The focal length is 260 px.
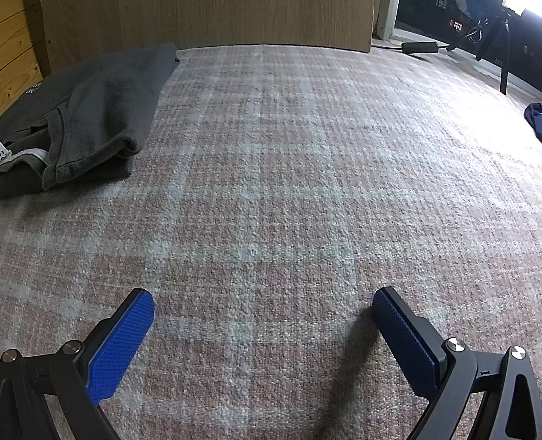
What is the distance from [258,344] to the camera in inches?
3.99

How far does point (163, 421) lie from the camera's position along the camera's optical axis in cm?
7.8

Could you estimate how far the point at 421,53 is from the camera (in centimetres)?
36.1

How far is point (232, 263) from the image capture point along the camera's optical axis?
0.125 m

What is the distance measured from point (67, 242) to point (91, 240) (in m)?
0.020

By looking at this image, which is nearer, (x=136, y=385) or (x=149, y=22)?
(x=136, y=385)

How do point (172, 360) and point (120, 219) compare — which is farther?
point (120, 219)

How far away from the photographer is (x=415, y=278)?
118 mm

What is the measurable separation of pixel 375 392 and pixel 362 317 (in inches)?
1.42

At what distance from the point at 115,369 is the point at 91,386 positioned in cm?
1.8

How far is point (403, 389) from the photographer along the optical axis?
0.284 ft

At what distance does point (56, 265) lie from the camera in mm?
115

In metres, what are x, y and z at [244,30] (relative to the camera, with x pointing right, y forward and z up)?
(-0.034, 0.289, 0.259)

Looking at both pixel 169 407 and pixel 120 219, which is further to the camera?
pixel 120 219

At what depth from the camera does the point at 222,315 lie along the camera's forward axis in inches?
4.27

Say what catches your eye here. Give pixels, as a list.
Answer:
- pink plaid blanket [289,181]
- folded dark grey garment [70,125]

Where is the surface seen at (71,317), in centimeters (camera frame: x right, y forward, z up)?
(-10.2, 9.9, -5.1)

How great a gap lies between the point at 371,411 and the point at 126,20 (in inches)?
18.38
